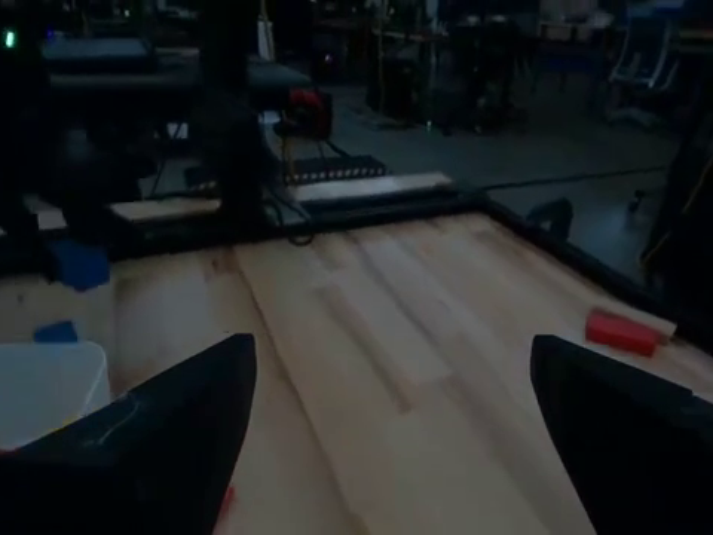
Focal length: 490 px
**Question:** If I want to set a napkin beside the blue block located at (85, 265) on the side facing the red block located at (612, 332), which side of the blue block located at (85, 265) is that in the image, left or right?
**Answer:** right

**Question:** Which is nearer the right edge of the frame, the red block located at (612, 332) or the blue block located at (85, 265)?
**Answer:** the red block

